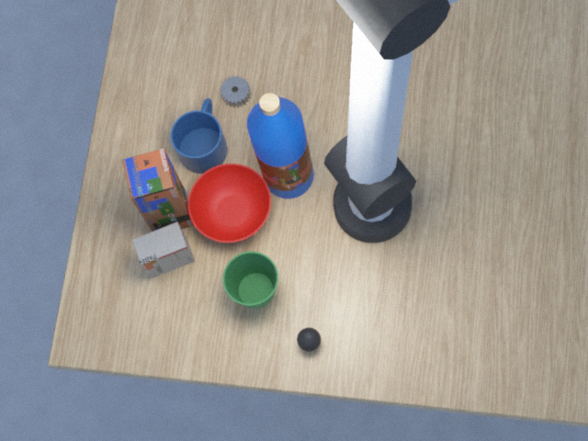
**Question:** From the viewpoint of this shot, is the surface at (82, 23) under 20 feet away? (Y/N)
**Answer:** Y

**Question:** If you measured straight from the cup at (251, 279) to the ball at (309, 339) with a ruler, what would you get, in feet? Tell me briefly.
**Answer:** Best guess: 0.5 feet.

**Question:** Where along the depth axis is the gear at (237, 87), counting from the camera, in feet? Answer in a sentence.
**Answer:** Its depth is about 7.1 feet.

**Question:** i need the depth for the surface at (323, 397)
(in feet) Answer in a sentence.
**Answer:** The camera is 6.6 feet from the surface at (323, 397).

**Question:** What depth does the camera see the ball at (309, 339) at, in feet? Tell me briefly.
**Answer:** About 6.5 feet from the camera.

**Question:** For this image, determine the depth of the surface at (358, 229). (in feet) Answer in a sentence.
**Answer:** Its depth is about 6.7 feet.

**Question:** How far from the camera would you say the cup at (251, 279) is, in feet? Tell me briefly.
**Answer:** Looks like 6.8 feet.

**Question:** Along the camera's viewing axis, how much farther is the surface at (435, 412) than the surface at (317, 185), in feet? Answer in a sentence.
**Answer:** The surface at (435, 412) is 2.3 feet farther back.

